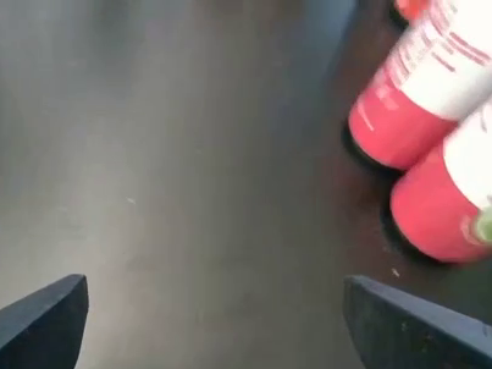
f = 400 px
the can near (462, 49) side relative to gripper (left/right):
right
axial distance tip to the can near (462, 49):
107 millimeters
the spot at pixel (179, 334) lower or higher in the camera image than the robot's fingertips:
lower
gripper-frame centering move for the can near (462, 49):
right by 120 millimeters; up by 71 millimeters
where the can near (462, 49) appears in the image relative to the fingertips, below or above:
above
